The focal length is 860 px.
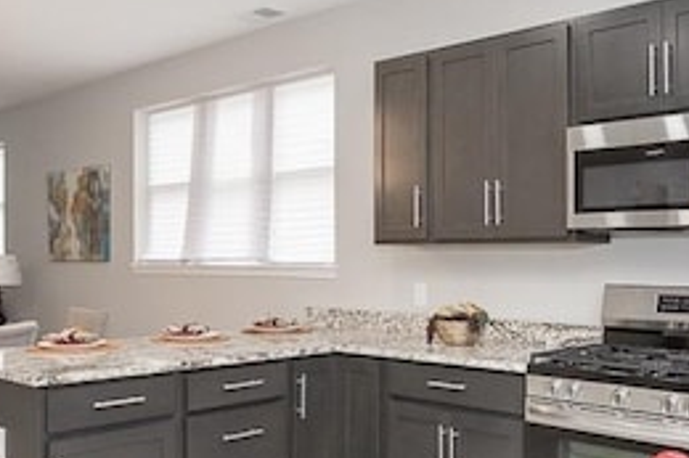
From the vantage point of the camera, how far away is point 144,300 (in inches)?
256

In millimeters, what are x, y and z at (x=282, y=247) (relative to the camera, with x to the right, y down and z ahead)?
(-373, 120, 5406)

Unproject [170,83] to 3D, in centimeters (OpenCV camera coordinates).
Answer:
(-121, -103, 629)

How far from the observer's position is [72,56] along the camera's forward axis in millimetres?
6280

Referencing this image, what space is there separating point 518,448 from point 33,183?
590 cm

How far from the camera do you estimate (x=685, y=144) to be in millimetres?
2992

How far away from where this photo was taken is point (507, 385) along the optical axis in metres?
3.23

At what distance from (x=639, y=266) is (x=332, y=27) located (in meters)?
2.35

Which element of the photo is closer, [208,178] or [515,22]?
[515,22]

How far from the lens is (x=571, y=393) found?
2935 mm

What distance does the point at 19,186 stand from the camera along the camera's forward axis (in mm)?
8106

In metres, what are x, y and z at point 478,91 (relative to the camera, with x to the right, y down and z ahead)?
(0.59, -0.60, 3.75)

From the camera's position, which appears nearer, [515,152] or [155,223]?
[515,152]

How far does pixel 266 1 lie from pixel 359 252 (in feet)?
4.85

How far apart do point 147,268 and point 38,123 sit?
220 cm

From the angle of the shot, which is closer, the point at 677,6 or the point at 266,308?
the point at 677,6

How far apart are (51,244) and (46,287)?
1.28 ft

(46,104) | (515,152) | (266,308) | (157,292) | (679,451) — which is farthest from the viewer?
(46,104)

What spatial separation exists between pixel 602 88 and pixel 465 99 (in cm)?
71

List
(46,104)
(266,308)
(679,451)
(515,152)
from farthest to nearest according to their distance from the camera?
(46,104), (266,308), (515,152), (679,451)

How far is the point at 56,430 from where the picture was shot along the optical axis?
3020mm

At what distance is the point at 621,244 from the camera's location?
3.56 meters

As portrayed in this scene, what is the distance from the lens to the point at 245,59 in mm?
5620
